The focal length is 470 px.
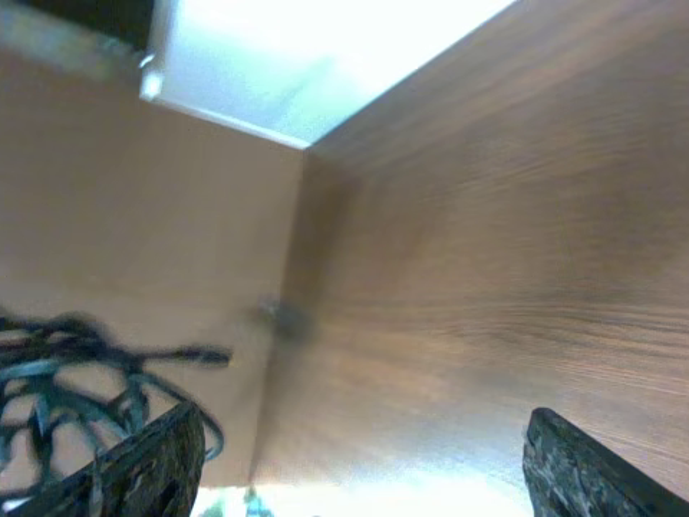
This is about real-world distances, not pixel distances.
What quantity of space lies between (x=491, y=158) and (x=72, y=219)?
2.648 ft

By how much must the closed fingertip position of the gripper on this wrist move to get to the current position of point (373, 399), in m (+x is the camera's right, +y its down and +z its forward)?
(0.039, 0.168, 0.574)

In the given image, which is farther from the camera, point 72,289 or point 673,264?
point 72,289

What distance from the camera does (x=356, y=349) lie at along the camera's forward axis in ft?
2.437

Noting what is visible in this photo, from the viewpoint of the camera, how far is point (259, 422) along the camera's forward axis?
1071mm

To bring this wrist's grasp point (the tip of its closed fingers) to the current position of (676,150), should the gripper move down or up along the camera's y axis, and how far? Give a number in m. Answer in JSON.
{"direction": "up", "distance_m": 0.120}

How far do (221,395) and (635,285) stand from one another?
88.8cm

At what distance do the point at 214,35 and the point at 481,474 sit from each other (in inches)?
29.33

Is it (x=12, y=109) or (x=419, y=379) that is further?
(x=12, y=109)

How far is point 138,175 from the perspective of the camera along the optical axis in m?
0.990

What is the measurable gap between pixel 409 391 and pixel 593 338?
268 mm

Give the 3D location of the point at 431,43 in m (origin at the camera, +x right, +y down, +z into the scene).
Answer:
(0.131, -0.321, 0.688)

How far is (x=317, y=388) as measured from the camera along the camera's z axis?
836 mm

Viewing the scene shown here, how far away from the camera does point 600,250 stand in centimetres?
39.3

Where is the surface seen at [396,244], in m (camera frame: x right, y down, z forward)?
(0.080, -0.020, 0.697)

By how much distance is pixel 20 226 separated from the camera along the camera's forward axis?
2.945ft

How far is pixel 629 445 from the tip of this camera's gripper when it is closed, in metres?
0.340

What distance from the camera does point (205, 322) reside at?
40.49 inches

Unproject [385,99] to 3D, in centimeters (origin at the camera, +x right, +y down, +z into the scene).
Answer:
(7.5, -28.5, 83.3)

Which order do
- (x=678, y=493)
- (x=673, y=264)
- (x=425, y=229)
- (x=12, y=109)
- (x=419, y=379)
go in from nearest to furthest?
(x=678, y=493) → (x=673, y=264) → (x=419, y=379) → (x=425, y=229) → (x=12, y=109)

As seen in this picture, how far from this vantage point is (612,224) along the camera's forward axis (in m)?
0.388

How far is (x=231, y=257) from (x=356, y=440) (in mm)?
535

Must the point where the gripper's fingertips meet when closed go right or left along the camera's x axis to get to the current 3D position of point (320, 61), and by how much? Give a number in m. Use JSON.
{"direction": "left", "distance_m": 0.043}

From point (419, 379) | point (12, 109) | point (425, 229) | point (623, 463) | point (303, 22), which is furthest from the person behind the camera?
point (12, 109)

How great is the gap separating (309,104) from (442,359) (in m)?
0.612

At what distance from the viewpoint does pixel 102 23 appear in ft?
3.109

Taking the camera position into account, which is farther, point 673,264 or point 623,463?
point 673,264
